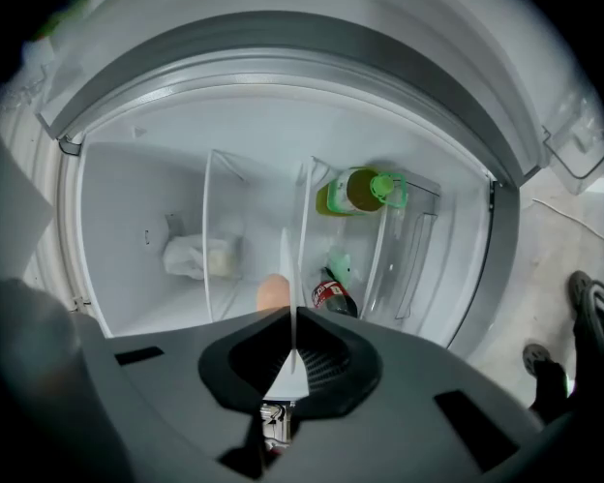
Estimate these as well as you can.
From where the picture was taken, the pale bag near (196, 256) is about 0.37 m away.
The vector from the pale bag near (196, 256) to the spot at pixel (395, 220) has a length of 0.52 m.
Of the two, the spot at pixel (372, 133) and the spot at pixel (379, 111), the one nearest the camera is the spot at pixel (379, 111).
The spot at pixel (393, 292) is at a depth of 0.31 m.
